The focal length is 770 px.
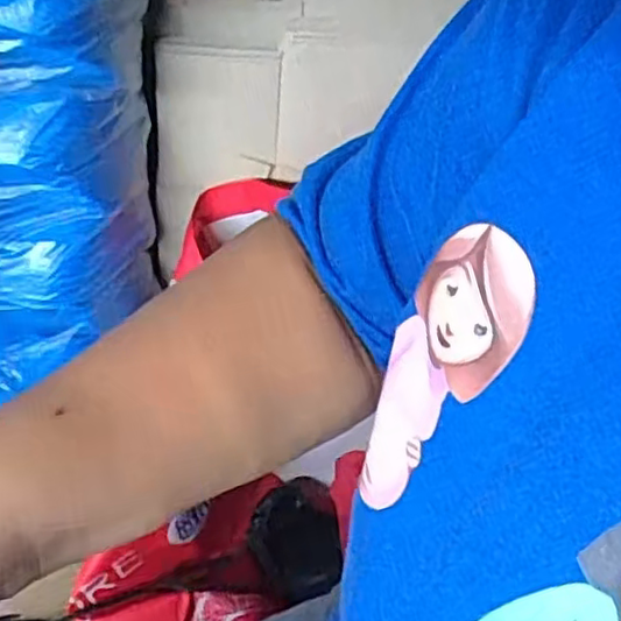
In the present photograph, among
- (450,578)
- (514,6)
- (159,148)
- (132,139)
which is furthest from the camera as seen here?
(159,148)

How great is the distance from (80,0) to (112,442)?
34.3 centimetres

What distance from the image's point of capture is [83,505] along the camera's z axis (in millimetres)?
262

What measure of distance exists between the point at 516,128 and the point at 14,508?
18.9 cm

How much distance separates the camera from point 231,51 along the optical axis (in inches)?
25.39

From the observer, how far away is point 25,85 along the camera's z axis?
0.512 meters

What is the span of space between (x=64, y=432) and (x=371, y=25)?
0.529 meters

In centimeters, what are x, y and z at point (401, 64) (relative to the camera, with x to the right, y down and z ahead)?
(8.3, -22.3, 68.7)

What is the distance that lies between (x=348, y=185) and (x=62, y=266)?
336 mm

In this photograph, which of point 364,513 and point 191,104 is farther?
point 191,104

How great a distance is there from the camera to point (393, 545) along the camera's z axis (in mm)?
216

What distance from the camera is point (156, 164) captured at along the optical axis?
2.186 feet

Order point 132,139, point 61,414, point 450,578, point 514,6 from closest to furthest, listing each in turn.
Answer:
point 450,578 < point 514,6 < point 61,414 < point 132,139

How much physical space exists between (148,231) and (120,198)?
0.074m

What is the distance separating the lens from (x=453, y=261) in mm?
215

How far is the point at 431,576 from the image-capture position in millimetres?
200

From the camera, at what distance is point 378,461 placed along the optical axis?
23.2 centimetres

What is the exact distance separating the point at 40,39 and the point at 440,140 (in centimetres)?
34.4

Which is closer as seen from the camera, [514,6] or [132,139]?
[514,6]

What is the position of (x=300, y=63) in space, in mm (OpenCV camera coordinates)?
(-8, -211, 653)

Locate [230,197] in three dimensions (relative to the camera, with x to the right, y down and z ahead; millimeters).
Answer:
(-69, -99, 671)

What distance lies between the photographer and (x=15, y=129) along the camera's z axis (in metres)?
0.528

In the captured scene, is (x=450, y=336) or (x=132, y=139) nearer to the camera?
(x=450, y=336)
